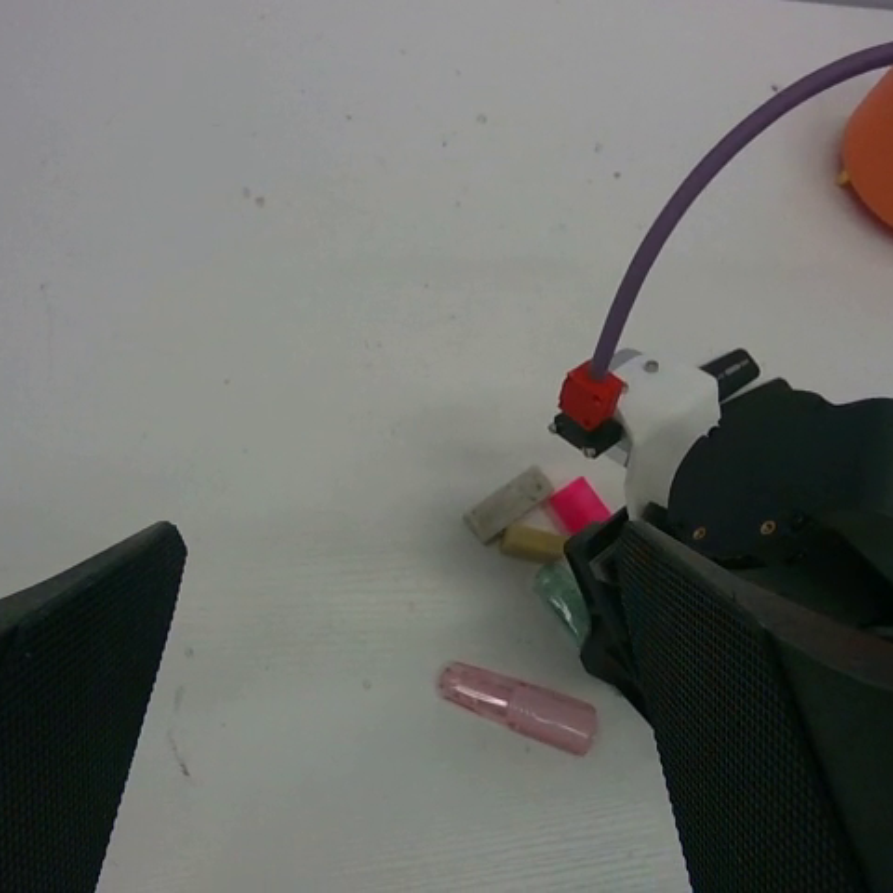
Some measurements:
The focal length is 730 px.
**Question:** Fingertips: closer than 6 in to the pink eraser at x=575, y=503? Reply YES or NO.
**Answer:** NO

